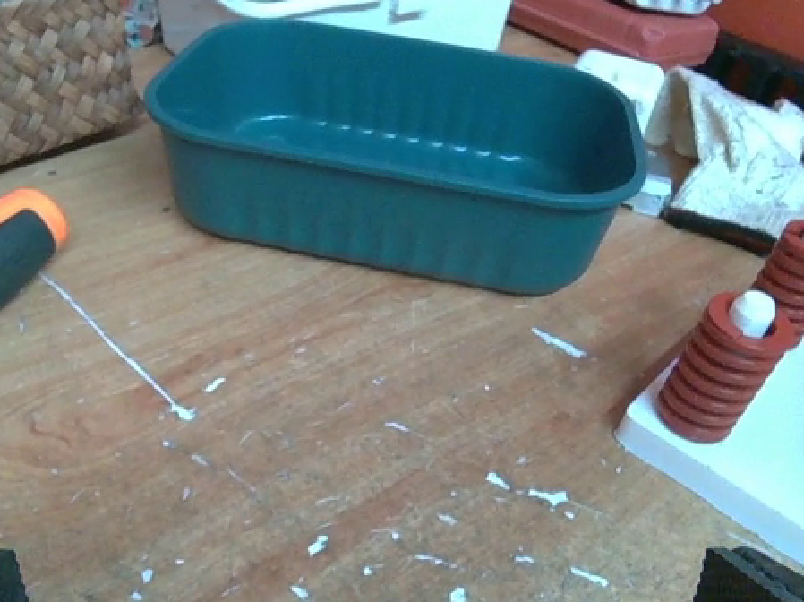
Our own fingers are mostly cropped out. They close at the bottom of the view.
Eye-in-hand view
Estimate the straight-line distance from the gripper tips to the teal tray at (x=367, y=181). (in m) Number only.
0.237
